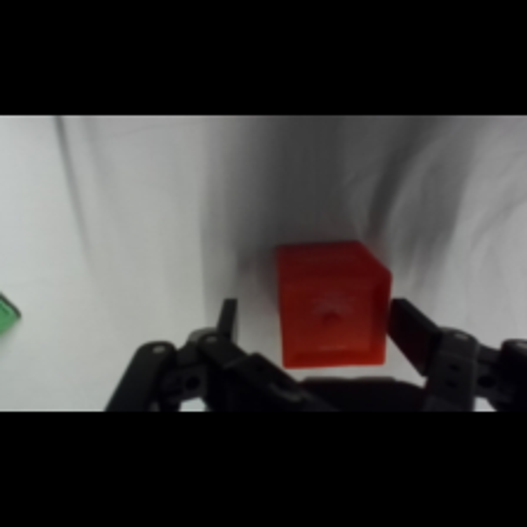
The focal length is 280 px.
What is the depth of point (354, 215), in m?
0.176
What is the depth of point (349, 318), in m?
0.151
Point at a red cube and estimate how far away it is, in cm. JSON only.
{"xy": [332, 304], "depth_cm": 14.8}
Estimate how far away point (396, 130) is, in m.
0.159
